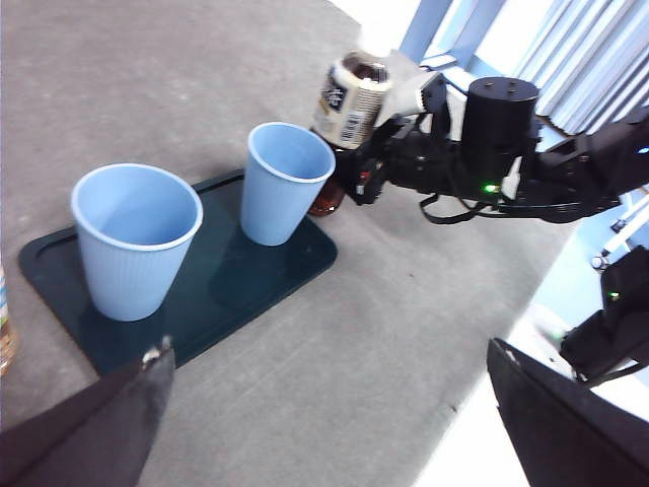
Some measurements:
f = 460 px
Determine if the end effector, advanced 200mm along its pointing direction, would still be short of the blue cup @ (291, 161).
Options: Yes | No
Yes
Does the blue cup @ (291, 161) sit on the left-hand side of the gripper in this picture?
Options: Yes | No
Yes
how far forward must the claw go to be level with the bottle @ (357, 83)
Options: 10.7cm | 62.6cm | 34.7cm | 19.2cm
34.7cm
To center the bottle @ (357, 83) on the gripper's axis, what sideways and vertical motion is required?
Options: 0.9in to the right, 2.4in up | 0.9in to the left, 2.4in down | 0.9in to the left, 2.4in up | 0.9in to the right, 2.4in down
0.9in to the right, 2.4in up
